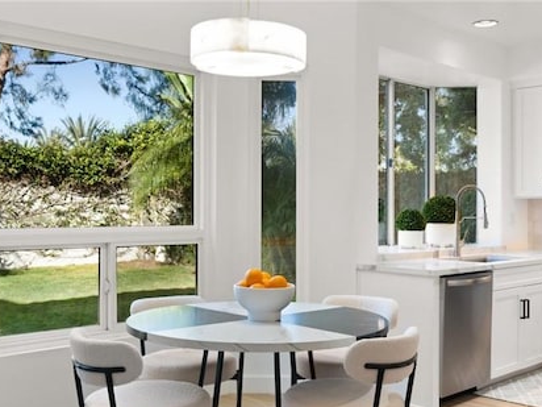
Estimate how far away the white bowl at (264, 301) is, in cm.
310.7
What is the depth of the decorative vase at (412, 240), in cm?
546.9
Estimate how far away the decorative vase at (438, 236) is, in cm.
542.2
